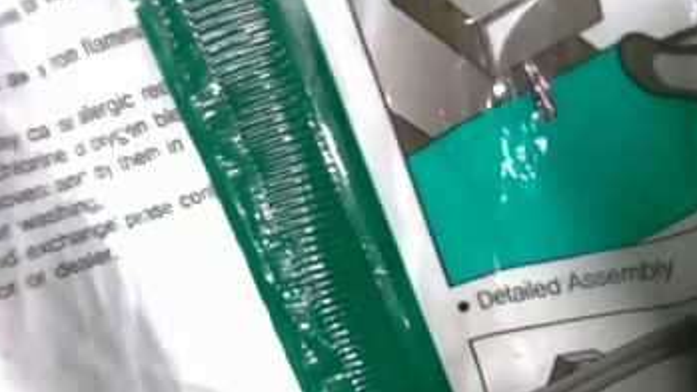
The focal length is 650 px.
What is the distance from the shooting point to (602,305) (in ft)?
0.285

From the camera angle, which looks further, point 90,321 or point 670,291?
point 90,321

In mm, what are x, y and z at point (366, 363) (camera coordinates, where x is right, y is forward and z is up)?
(3, 95, -25)

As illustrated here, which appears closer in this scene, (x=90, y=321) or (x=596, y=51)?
(x=596, y=51)

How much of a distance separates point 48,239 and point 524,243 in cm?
7.0

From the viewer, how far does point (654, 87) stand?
3.28 inches

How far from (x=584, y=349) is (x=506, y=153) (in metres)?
0.030

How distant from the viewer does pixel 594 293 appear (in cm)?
8.7

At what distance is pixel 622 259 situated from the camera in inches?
3.39

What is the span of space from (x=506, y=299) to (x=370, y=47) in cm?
3.9

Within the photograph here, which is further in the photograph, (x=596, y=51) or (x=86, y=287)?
(x=86, y=287)

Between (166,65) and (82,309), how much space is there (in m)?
0.040

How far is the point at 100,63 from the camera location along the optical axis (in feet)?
0.324

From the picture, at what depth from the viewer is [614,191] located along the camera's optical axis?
0.085m

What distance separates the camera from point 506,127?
87mm

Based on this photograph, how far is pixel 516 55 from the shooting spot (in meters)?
0.085

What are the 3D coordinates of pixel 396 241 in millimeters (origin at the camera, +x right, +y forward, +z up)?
(7, 92, -6)

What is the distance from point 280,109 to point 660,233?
0.056 metres

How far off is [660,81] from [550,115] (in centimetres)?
1.6

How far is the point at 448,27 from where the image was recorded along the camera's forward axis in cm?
8.7

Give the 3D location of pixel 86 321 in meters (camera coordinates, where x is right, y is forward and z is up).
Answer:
(-0.039, 0.106, -0.019)
